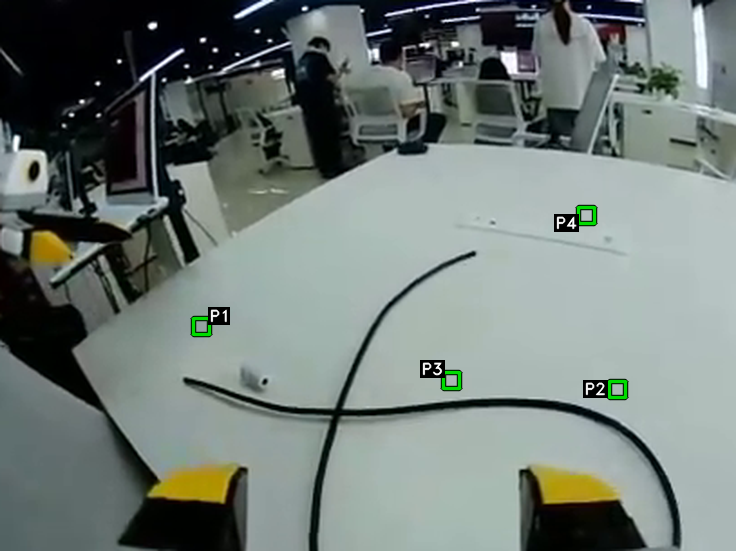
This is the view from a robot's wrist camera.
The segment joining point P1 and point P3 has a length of 36.4 centimetres.
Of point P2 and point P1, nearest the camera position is point P2.
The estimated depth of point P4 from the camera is 60.0 centimetres.
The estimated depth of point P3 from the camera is 34.7 centimetres.
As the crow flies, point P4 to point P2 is 41.4 centimetres.
